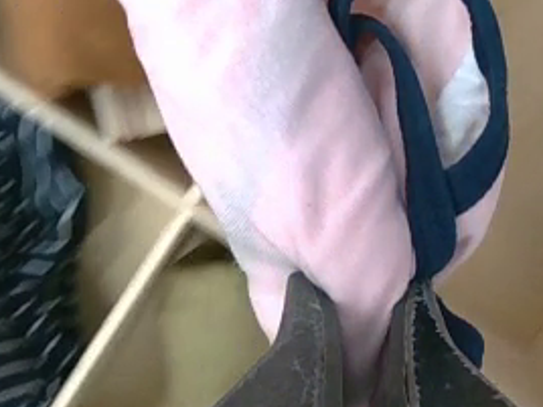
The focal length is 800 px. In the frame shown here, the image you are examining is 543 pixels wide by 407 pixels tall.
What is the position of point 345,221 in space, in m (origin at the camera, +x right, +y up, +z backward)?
(0.012, -0.003, -0.125)

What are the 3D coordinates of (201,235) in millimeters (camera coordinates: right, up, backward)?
(-18, -8, -212)

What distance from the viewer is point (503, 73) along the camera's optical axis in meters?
0.138

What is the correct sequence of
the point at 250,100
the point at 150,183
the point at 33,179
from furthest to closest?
the point at 33,179
the point at 150,183
the point at 250,100

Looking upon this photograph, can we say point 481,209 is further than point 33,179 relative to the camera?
No

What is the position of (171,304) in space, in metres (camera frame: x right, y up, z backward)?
(-0.026, -0.027, -0.220)

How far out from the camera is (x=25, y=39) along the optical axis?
0.609ft

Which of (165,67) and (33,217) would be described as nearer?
(165,67)

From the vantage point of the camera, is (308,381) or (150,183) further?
(150,183)

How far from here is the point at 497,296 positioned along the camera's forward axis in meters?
0.239

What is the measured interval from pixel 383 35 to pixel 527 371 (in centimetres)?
13.2

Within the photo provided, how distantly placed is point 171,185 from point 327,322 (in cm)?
9.1

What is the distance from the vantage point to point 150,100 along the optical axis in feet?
0.640

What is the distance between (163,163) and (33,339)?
0.224 feet

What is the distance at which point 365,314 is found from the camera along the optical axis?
0.118 meters

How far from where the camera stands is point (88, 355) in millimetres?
212

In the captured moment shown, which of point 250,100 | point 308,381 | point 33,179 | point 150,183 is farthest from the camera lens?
point 33,179

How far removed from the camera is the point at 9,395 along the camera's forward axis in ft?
0.734

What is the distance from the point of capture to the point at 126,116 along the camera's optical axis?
0.640 ft

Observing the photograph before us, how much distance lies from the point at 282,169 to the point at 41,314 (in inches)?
5.18

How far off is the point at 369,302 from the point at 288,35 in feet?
0.146

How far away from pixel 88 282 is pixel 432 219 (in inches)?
5.68

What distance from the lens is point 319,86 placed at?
12.8 cm
